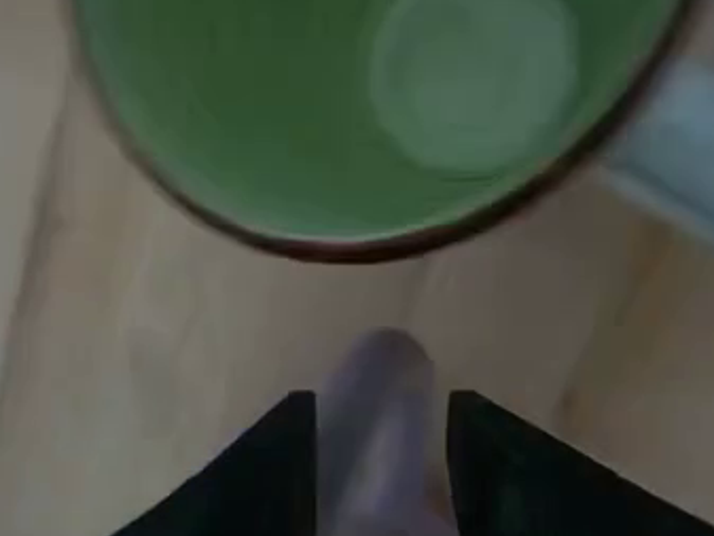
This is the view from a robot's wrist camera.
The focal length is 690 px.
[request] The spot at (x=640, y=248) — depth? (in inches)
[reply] Roughly 7 inches from the viewpoint.
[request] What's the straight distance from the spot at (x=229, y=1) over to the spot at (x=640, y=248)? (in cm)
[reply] Roughly 12 centimeters.
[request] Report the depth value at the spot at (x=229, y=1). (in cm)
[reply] Around 13 centimeters.
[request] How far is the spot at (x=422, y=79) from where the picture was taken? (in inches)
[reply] It's roughly 7 inches from the lens.
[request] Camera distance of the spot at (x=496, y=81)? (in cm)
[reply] That's 18 centimeters.
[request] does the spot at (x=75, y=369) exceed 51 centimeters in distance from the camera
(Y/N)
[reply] N
